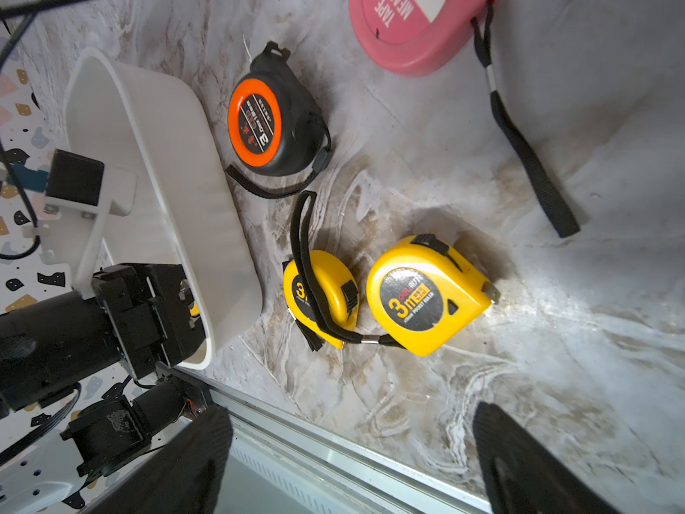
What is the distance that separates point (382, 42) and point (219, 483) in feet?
0.554

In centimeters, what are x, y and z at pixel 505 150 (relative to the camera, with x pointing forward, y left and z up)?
(12.7, -7.4, 4.5)

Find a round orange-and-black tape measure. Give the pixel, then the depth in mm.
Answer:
(269,124), 165 mm

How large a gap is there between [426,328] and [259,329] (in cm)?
20.5

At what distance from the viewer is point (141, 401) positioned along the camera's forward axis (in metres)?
0.453

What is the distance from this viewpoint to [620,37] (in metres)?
0.097

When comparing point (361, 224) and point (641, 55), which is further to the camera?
point (361, 224)

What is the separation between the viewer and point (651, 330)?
114 millimetres

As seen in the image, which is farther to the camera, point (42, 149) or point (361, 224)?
point (42, 149)

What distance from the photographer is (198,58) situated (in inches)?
9.49

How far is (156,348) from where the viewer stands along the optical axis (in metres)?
0.209

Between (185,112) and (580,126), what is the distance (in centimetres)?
25.7

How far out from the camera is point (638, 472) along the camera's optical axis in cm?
13.1

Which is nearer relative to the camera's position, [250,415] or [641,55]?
[641,55]

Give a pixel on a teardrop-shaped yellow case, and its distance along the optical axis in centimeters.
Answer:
(420, 298), 14.6 centimeters

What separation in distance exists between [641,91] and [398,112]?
0.311ft

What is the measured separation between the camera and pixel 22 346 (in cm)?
17.6

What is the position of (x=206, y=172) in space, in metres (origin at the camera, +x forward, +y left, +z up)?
(0.238, 0.110, 0.064)

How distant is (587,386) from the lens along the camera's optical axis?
134 millimetres

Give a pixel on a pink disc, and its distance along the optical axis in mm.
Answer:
[412,40], 120 mm
